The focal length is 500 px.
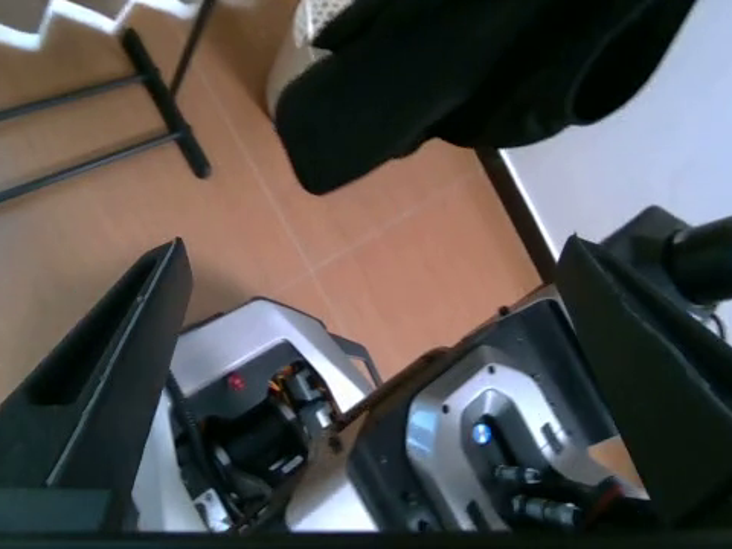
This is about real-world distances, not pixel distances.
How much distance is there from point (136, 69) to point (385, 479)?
1.206 meters

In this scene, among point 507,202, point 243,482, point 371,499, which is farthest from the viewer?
point 507,202

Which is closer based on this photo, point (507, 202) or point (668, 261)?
point (668, 261)

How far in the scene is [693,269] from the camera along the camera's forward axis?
1.745 ft

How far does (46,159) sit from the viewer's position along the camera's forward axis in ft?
3.468

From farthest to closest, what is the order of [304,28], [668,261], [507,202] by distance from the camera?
[507,202]
[304,28]
[668,261]

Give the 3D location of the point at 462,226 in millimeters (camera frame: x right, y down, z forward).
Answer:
(325, -165, 1721)

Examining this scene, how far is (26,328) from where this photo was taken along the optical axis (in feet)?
3.230

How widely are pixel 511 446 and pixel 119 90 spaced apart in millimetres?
1194

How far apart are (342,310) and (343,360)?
335 mm

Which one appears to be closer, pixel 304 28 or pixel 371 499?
pixel 371 499

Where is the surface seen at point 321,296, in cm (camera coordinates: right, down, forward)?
(-12.7, 5.9, 137.0)

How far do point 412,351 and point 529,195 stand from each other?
692mm

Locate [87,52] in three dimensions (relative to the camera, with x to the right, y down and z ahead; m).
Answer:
(-0.662, -0.528, 1.144)

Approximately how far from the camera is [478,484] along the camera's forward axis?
0.393 meters

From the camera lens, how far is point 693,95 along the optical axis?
1256mm

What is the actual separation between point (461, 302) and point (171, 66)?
108.6 cm

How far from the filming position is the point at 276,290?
4.284 ft

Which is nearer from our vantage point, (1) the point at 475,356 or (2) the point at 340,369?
(1) the point at 475,356

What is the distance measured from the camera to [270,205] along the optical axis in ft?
4.418

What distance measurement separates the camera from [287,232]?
4.455 feet

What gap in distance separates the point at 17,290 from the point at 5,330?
84 mm

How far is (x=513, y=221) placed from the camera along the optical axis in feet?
6.030
